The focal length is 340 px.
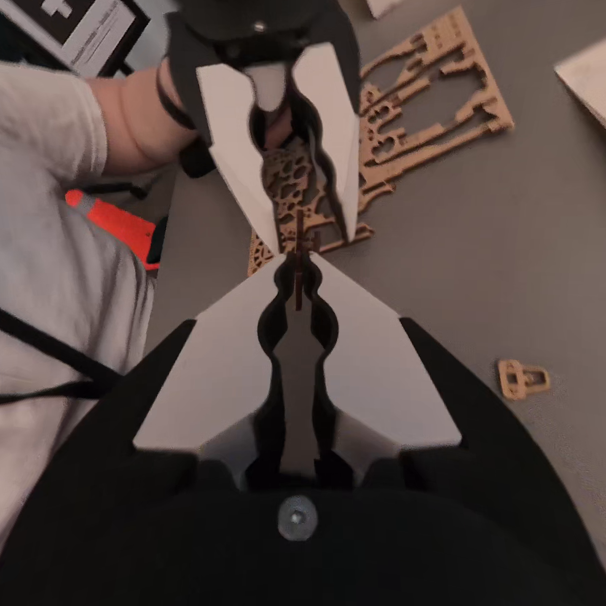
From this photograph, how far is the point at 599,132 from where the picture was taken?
15.0 centimetres

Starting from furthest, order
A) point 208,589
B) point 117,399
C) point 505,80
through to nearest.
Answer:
point 505,80
point 117,399
point 208,589

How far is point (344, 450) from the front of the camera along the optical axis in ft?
0.24

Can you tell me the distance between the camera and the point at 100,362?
12.45 inches

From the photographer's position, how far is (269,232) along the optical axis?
16.9 cm

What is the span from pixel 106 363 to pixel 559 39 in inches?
15.98

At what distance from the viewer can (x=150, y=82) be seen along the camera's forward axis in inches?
13.41

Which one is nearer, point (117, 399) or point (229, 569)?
point (229, 569)

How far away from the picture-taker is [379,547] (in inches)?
1.95

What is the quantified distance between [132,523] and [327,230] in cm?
19.5

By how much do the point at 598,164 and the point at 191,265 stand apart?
0.28 metres

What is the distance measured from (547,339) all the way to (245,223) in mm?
225

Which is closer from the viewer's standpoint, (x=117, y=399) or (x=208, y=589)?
(x=208, y=589)

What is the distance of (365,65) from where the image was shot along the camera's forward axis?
27.1 cm

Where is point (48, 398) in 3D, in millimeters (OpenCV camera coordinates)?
(-197, 72, 266)

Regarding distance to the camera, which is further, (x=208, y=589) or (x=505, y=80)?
(x=505, y=80)

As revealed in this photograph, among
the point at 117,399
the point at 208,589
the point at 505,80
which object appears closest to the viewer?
the point at 208,589

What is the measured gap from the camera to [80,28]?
66.7 cm

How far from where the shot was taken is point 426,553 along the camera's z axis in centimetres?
4.9

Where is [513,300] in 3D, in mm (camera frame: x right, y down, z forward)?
(89, -2, 146)

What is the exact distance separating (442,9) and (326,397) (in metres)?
0.31

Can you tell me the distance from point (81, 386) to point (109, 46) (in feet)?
2.65

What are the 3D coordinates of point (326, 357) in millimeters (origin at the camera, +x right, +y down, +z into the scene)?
(5, 13, 84)
